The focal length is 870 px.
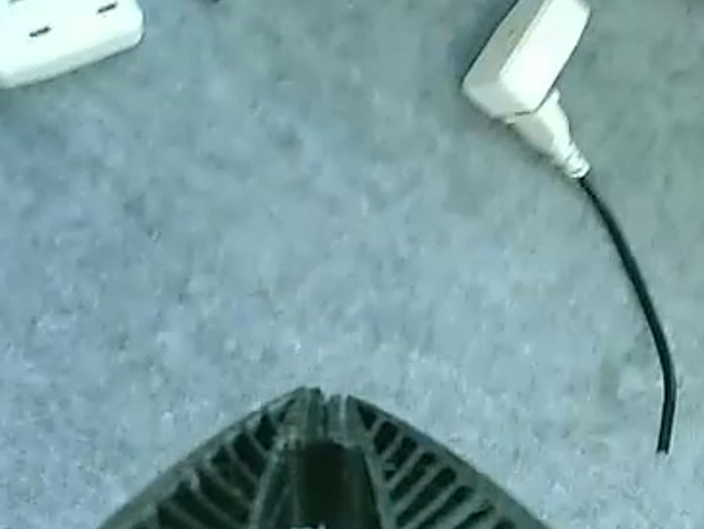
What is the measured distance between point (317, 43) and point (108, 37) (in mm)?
77

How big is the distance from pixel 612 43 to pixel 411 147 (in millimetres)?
104

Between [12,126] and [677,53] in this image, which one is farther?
[677,53]

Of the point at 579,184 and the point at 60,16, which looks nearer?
the point at 60,16

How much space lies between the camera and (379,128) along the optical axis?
1.075ft

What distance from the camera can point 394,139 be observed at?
329 millimetres

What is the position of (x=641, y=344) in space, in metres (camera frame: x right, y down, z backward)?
(0.121, 0.033, -0.357)

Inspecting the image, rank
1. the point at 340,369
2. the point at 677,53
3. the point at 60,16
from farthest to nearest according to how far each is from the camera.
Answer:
the point at 677,53 > the point at 340,369 > the point at 60,16

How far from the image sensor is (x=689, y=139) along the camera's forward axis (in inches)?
14.53

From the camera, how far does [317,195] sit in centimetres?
32.0

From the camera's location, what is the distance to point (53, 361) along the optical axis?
0.29m

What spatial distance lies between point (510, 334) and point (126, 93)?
0.551 ft

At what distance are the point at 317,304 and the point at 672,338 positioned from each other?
156 millimetres

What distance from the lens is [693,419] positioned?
36.3 centimetres

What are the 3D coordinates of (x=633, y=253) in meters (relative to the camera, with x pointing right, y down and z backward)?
(0.118, -0.004, -0.358)

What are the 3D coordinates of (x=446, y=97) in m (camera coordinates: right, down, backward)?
(0.037, -0.065, -0.336)

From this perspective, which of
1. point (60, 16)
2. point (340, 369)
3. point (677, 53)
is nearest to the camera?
point (60, 16)

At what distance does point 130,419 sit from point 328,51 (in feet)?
0.49

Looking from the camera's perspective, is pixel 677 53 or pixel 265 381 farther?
pixel 677 53

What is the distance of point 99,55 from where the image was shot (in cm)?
29.1

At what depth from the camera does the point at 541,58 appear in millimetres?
317

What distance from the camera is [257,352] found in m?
0.31

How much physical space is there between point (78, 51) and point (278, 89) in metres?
0.07
